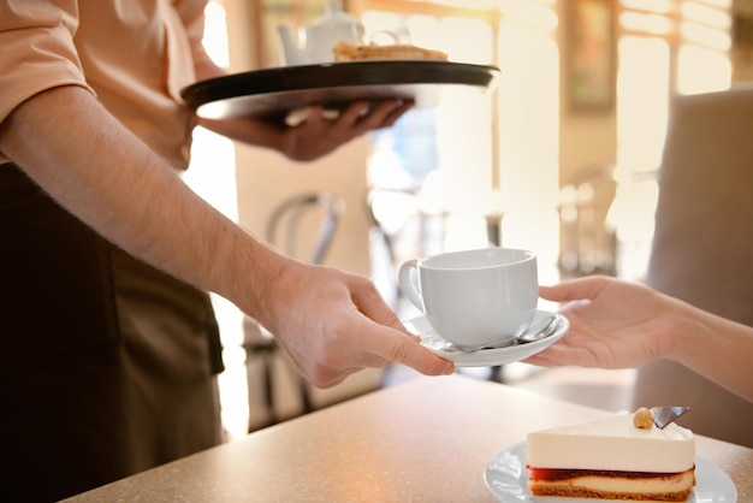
The estimated width of the white coffee cup is 90 mm.
The estimated distance from the pastry on tray near 384,52 to the white coffee cup near 474,294 is 411 mm.
Along its longest axis, the pastry on tray measures 134 mm.
In real life, the white plate near 487,354 is about 130 mm long.
Along the camera's viewing axis, the white plate near 487,354 is 1001 mm out.
